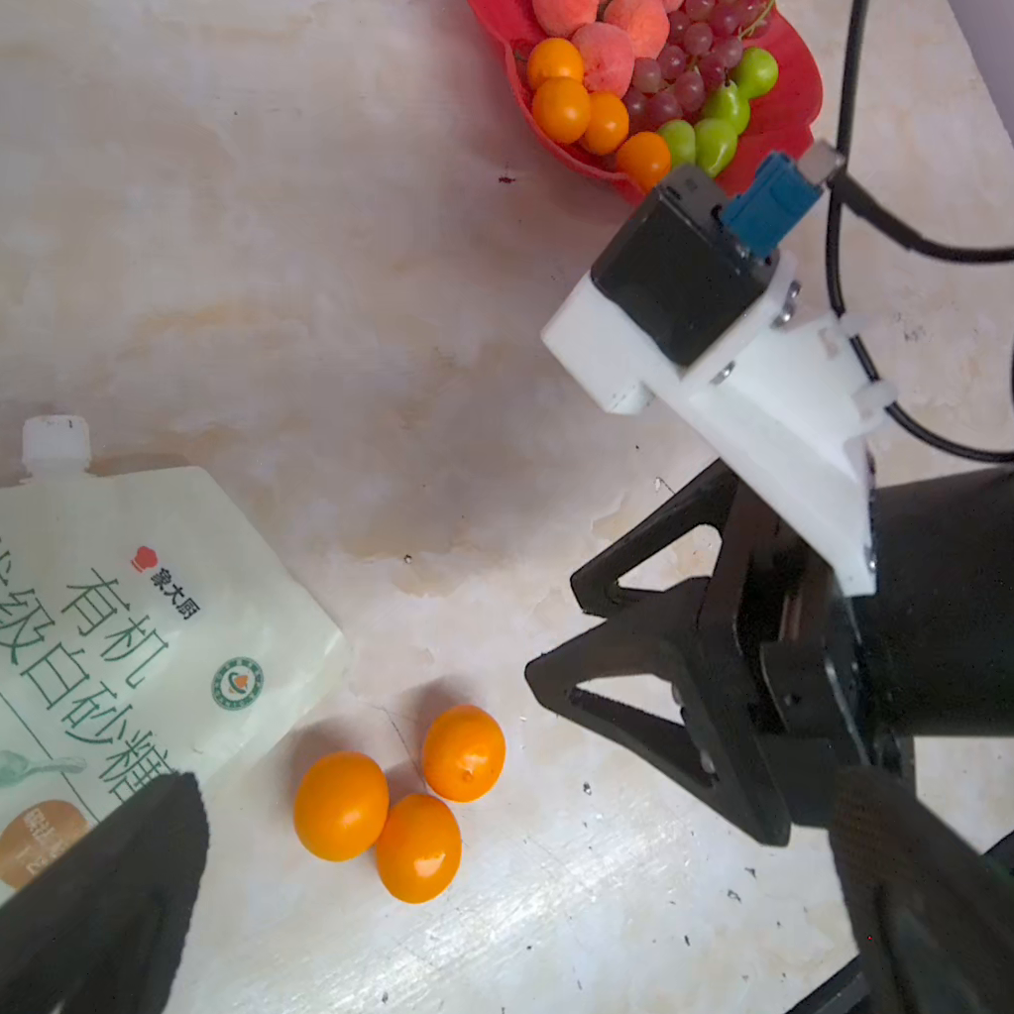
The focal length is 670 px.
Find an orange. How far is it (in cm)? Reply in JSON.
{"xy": [346, 792], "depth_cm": 23.3}
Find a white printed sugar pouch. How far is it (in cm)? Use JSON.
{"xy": [68, 634], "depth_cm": 23.0}
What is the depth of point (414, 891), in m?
0.24
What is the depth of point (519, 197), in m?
0.38
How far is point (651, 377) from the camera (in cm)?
15.2
